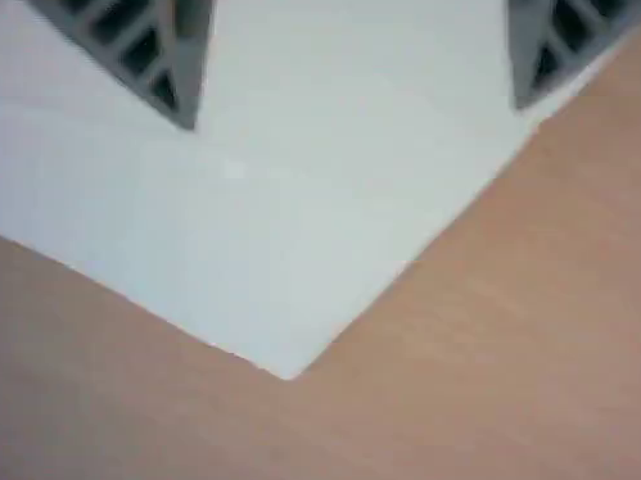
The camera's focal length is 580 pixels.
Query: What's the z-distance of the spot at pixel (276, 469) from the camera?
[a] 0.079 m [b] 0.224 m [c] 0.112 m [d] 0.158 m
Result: [b]
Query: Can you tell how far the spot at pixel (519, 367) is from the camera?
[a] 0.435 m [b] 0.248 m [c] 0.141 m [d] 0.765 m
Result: [b]
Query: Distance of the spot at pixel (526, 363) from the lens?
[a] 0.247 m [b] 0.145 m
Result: [a]
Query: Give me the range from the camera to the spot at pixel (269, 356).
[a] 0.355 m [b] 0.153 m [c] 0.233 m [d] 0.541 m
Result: [c]
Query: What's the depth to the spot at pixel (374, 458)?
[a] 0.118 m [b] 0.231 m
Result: [b]
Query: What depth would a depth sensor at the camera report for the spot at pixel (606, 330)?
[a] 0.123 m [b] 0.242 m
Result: [b]
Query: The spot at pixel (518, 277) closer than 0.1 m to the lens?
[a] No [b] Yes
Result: [a]
